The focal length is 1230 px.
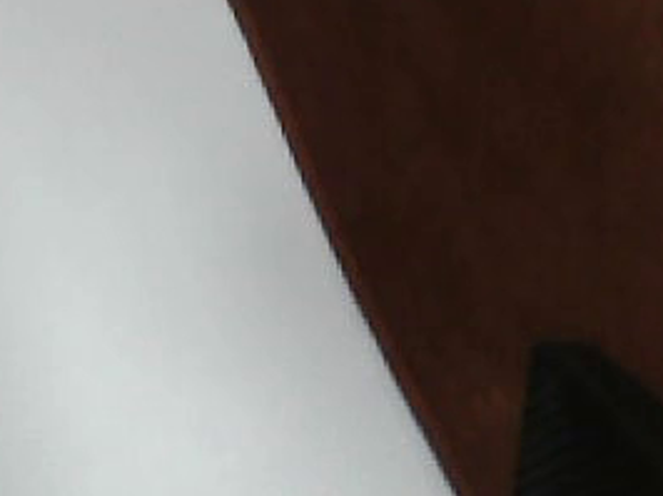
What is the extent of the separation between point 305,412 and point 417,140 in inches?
3.09

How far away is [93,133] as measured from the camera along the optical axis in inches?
13.07

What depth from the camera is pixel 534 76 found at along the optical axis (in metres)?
0.332

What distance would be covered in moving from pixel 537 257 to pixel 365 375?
5.5cm

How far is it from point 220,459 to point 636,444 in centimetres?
24.5

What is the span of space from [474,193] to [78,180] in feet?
0.352

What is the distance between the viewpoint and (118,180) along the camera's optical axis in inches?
13.10

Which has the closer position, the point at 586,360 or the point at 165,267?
the point at 586,360

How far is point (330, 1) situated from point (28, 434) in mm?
143

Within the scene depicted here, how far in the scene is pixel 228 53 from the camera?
1.087 feet

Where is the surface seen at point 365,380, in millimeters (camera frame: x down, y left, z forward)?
(35, -9, 335)

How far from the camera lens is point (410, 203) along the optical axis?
13.10 inches

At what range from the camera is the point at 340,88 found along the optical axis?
1.087ft

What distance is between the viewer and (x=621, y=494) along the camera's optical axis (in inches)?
3.93

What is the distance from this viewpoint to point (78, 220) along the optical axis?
1.093 ft

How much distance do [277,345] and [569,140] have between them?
0.095 meters

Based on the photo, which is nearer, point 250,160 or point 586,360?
point 586,360

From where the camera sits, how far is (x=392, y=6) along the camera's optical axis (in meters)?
0.331

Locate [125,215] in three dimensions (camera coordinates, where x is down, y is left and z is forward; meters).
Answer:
(-0.009, 0.056, 0.333)

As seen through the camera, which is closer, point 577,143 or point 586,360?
point 586,360

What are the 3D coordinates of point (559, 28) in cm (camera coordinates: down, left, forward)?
(-5.9, -6.1, 33.1)
